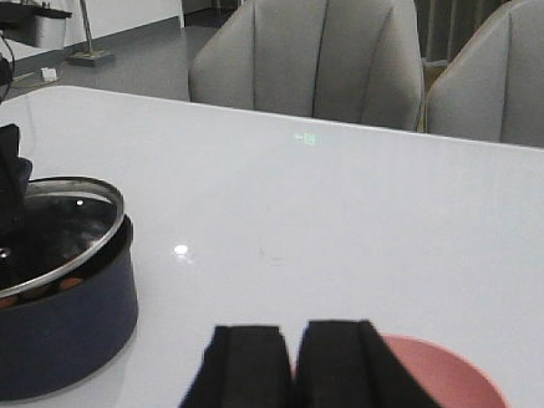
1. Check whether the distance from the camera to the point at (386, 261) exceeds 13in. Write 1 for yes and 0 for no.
1
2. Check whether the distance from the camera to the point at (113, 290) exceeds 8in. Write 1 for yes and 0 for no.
1
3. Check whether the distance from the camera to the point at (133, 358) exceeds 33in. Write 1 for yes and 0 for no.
0
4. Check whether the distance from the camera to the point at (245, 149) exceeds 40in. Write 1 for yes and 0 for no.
0
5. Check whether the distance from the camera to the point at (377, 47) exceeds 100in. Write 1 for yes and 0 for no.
0
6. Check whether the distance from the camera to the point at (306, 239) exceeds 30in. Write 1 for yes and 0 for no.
0
